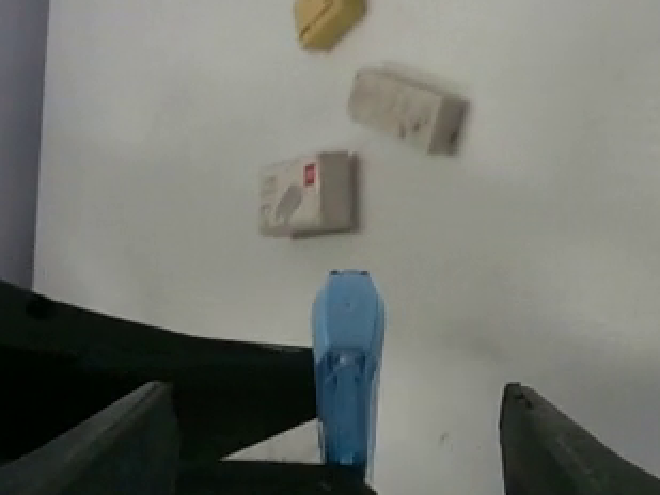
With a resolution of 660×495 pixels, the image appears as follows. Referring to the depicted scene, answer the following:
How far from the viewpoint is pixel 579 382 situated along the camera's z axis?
0.791 ft

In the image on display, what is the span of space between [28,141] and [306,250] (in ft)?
1.635

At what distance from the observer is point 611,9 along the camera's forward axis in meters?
0.237

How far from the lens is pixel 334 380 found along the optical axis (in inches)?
6.92

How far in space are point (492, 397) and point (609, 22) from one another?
4.77 inches

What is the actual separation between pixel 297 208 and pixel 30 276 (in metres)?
0.535

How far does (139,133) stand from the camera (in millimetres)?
544

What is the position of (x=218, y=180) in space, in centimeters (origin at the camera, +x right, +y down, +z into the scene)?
(-5.8, -3.5, 44.8)

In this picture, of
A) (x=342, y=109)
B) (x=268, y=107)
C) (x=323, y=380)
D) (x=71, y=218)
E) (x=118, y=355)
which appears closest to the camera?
(x=323, y=380)

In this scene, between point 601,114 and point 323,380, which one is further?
point 601,114

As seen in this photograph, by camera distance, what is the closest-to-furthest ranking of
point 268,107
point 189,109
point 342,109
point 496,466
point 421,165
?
point 496,466 < point 421,165 < point 342,109 < point 268,107 < point 189,109

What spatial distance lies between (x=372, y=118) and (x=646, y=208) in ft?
0.396

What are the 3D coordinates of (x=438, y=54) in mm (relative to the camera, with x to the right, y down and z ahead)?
(39, -68, 301)

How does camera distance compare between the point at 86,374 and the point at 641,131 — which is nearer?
the point at 86,374

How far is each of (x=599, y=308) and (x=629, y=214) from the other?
0.028 metres

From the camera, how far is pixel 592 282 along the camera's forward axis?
0.239 m

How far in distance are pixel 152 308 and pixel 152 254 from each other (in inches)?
1.30

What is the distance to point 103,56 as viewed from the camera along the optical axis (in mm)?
608

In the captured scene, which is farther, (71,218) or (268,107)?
(71,218)

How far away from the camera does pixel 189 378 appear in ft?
0.686

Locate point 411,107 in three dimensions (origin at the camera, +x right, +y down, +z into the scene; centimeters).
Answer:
(2.9, -4.9, 29.7)

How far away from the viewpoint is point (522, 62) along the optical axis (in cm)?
26.6

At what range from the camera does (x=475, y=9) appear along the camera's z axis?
0.286 m
